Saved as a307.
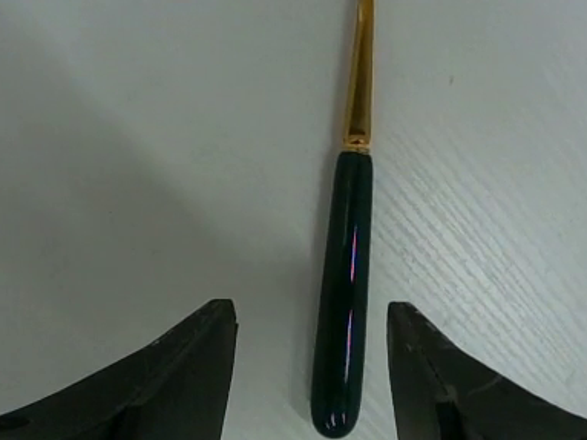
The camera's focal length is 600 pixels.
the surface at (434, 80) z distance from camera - 0.175 meters
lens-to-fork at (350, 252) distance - 0.168 meters
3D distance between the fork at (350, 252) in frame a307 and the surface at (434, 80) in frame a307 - 0.057 meters
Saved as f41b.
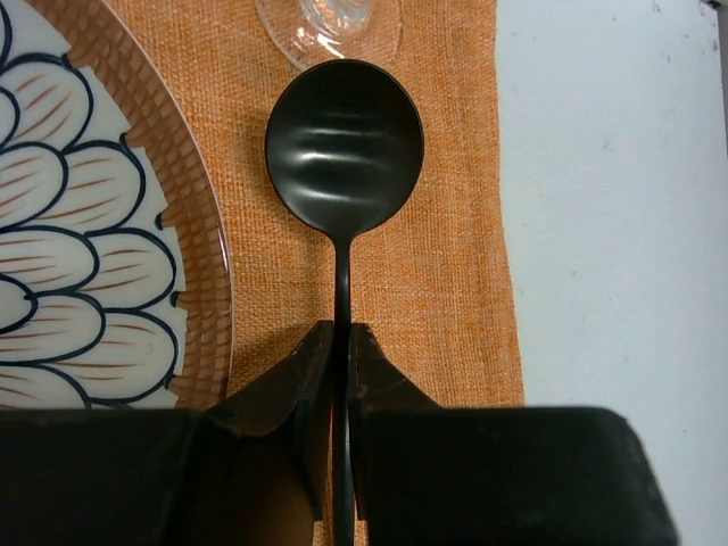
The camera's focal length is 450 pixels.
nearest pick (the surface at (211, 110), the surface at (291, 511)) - The surface at (291, 511)
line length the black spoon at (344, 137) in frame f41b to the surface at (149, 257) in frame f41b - 0.064 meters
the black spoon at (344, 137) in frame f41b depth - 0.131 meters
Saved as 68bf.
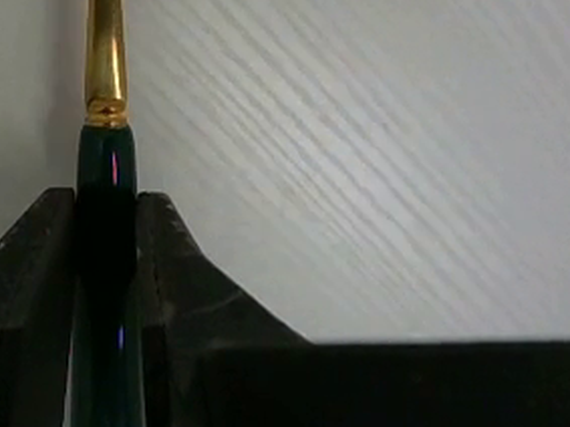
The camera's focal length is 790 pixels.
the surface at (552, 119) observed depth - 0.195 meters
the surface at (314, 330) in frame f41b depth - 0.129 meters
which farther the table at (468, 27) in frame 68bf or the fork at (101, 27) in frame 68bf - The table
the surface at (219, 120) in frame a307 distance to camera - 0.168 meters
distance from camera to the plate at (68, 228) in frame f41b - 0.115 meters
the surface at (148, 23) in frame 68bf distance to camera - 0.153 meters
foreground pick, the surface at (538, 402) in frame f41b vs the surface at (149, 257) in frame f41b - The surface at (149, 257) in frame f41b
